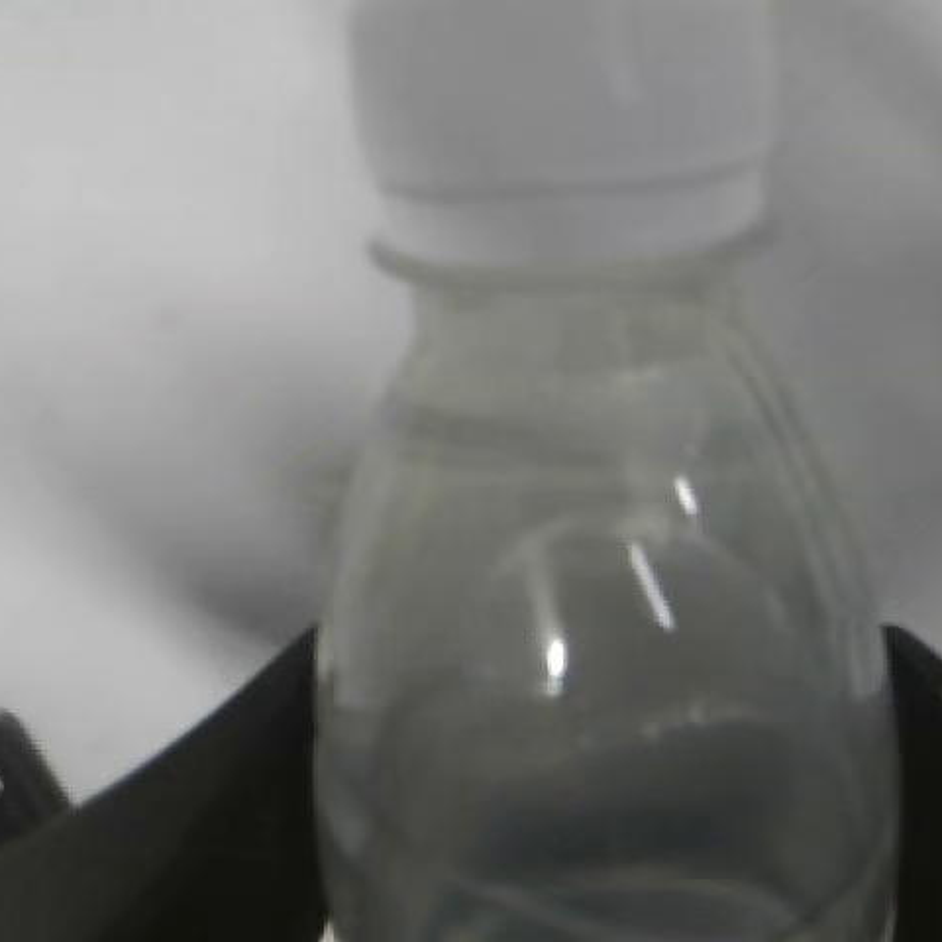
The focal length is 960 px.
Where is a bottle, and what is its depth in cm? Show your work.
Position in the image: (644, 462)
Opposite edges: (356, 471), (819, 471)
Size in the image = 819 - 356 = 463 px
Physical size ≈ 5.8 cm
Distance from the camera = focal length * physical size / size in the image = 960 * 5.8 / 463 = 12.0 cm
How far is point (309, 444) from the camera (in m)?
0.118
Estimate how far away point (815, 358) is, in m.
0.116
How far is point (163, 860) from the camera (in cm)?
7.0
